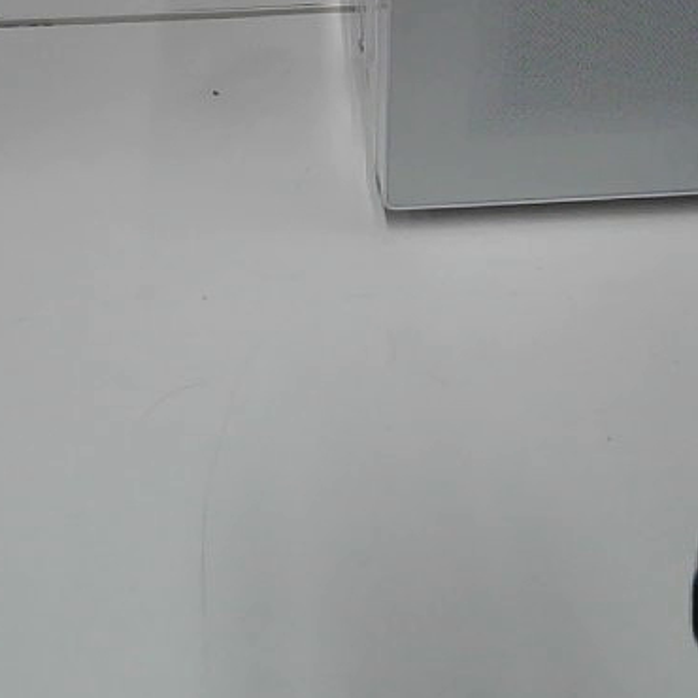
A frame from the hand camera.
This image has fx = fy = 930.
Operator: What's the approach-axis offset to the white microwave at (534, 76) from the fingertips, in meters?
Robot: 0.388 m.
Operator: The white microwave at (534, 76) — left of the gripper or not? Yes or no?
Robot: No.
